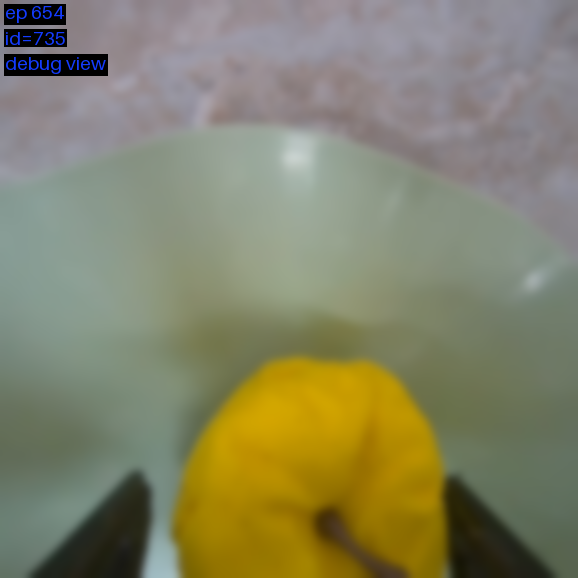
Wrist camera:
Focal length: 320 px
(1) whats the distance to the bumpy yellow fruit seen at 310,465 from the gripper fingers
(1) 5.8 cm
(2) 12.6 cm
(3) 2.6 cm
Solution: 3
